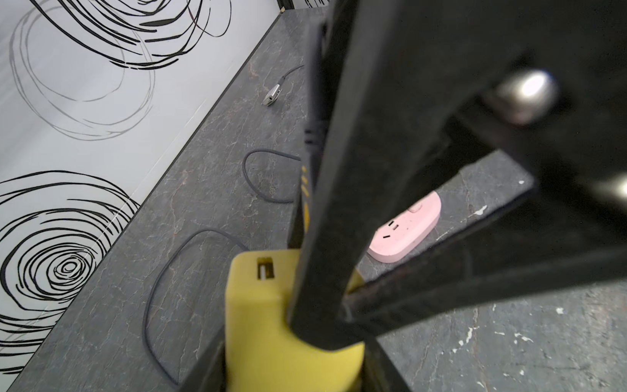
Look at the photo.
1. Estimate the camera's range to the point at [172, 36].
18.9 in.
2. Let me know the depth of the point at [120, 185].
18.4 in.
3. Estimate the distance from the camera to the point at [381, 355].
3.1 in.
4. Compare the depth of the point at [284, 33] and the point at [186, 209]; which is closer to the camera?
The point at [186, 209].
